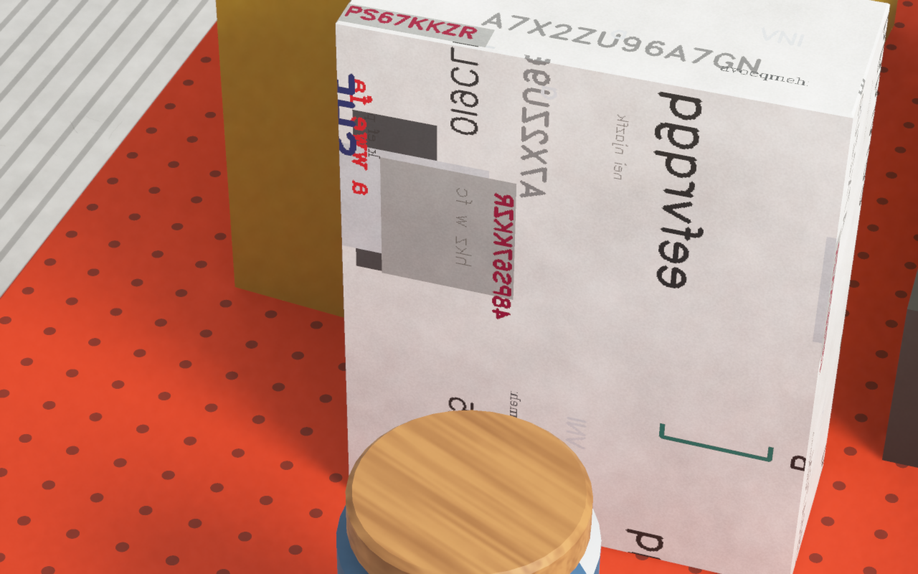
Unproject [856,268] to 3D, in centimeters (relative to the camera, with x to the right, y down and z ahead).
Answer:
(16.6, -0.8, 99.5)

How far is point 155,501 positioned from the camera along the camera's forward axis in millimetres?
886

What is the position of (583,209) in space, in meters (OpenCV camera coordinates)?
(0.040, -0.025, 0.775)

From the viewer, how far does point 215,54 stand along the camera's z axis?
1.114 m

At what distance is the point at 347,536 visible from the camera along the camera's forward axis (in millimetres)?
720

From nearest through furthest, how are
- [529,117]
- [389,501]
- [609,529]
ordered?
1. [389,501]
2. [529,117]
3. [609,529]

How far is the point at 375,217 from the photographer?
804 mm

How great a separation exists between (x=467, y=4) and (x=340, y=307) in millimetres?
228

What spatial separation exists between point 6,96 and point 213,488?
182.4cm

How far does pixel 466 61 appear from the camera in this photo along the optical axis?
753mm

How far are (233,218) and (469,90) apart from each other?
22.4 cm

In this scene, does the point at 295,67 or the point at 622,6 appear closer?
the point at 622,6

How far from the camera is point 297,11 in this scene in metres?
0.882

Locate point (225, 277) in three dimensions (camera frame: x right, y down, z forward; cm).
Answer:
(-9.7, -0.4, 98.7)

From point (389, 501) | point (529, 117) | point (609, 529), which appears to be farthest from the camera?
point (609, 529)

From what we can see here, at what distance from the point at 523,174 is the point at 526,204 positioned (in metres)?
0.012

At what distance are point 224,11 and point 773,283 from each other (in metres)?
0.249

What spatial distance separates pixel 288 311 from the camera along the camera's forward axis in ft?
3.185

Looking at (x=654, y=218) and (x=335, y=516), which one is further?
(x=335, y=516)

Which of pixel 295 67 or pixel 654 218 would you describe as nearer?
pixel 654 218

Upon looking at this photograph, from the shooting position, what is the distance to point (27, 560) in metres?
0.862

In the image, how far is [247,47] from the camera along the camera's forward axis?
90.2 cm

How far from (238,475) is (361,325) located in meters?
0.096
